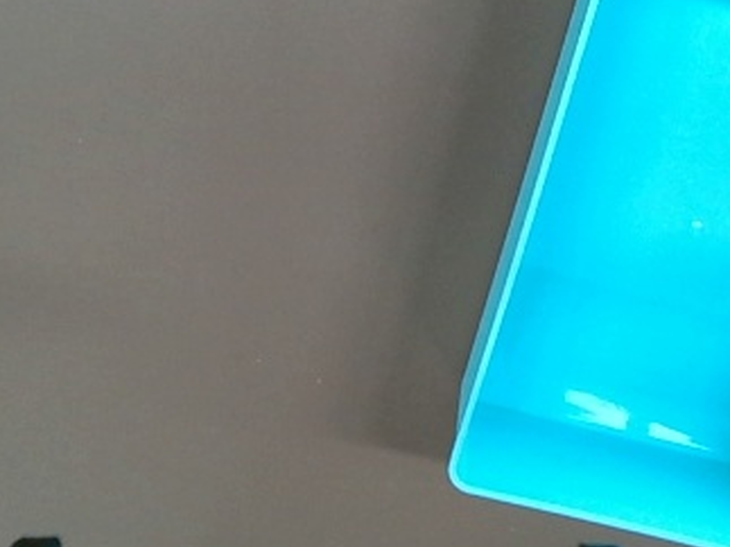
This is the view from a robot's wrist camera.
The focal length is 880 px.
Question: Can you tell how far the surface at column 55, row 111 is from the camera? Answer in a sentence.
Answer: In this image, the depth of the surface at column 55, row 111 is roughly 543 mm.

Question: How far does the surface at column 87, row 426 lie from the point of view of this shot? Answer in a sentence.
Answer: The distance from the camera to the surface at column 87, row 426 is 608 mm.

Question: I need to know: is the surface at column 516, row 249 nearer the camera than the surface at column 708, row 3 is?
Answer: yes

